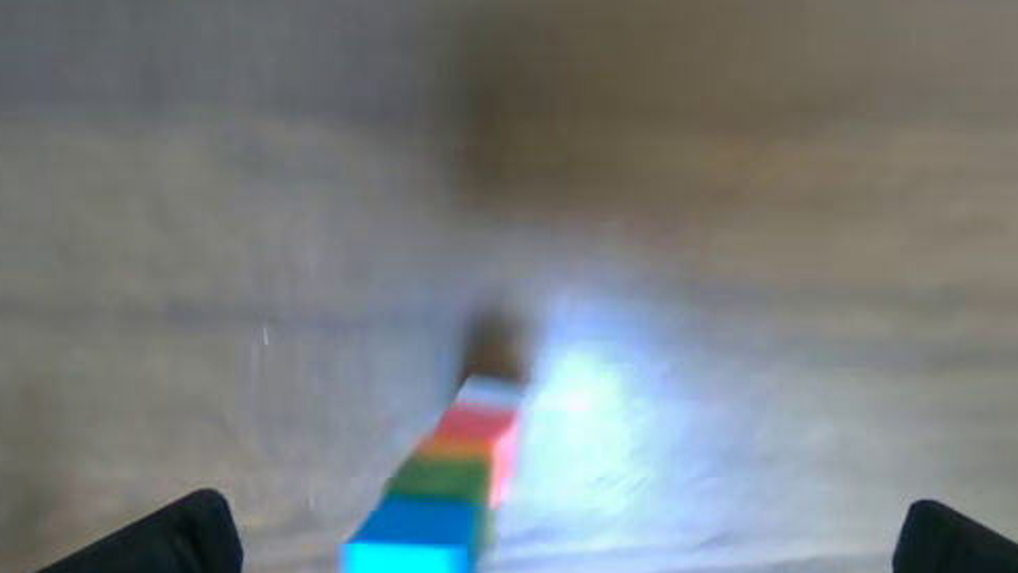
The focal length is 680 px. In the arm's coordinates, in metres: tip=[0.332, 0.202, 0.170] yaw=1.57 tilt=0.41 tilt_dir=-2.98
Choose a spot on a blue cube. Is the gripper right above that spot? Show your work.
Blue cube: at (412, 551)
Where the gripper would land: (600, 363)
Error right in the picture ≈ -0.041 m
Error up in the picture ≈ -0.030 m
Picture right, in the arm's axes = (cos(yaw), sin(yaw)) = (cos(1.57), sin(1.57)) = (0.001, 1.000)
Picture up, in the arm's axes = (-sin(yaw), cos(yaw)) = (-1.000, 0.001)
Move = error right × picture right + error up × picture up = -0.041 × (0.001, 1.000) + (-0.030) × (-1.000, 0.001) = (0.030, -0.041) m
Goal = tip + move = (0.332, 0.202) + (0.030, -0.041) = (0.362, 0.161) m
Length of the move = √(0.030² + (-0.041)²) = 0.051 m
Lined up (within 0.02 m)? 0.051 ≥ 0.02, so no
